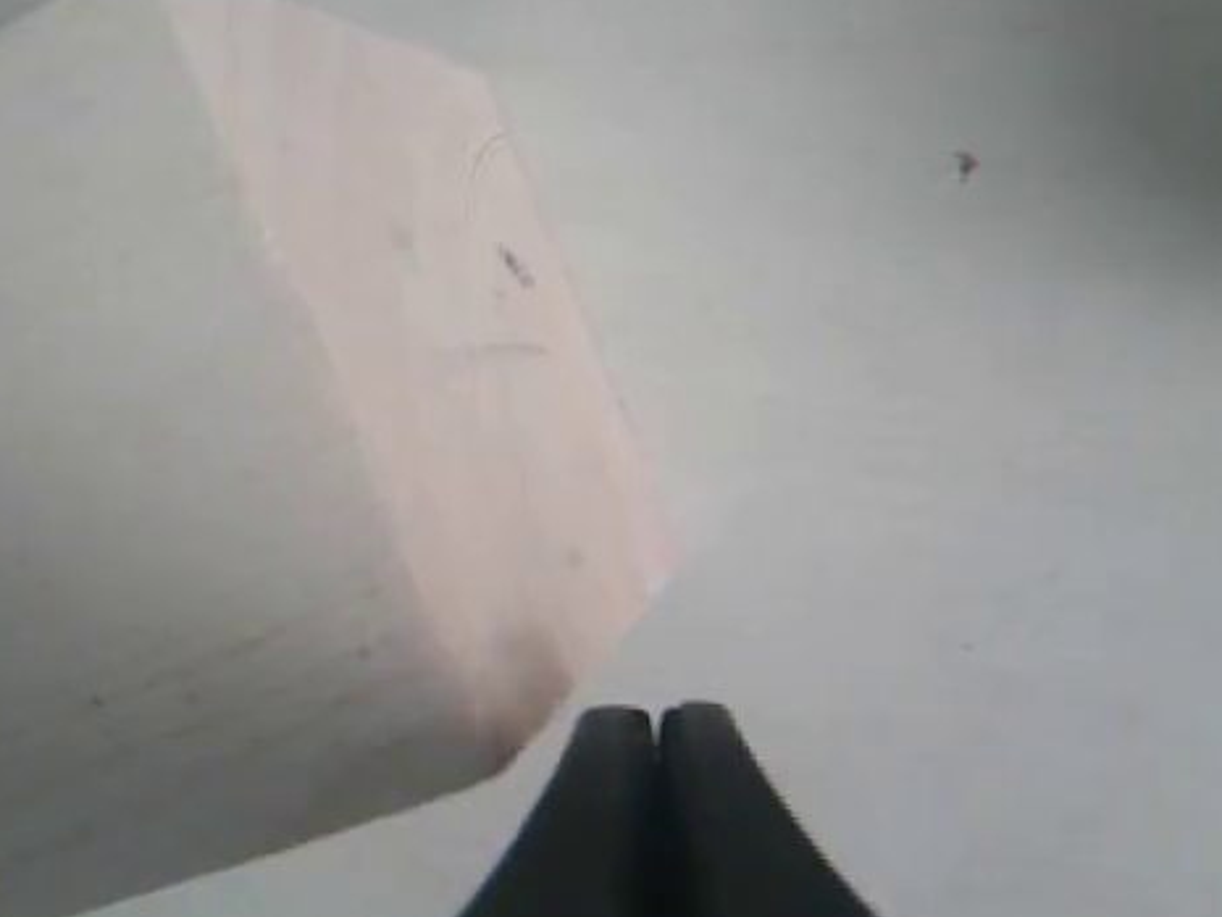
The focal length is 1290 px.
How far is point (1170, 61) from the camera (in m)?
0.165
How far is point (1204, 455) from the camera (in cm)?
17.1
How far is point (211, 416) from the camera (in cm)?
10.5
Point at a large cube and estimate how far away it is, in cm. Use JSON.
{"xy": [232, 508], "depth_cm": 10.6}
